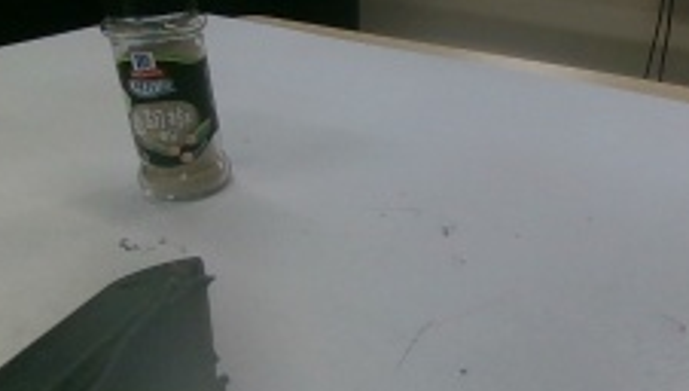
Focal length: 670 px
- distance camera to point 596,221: 10.9 in
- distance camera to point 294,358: 8.4 in
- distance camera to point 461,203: 11.8 in
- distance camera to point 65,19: 40.1 in
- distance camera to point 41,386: 2.6 in
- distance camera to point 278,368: 8.3 in
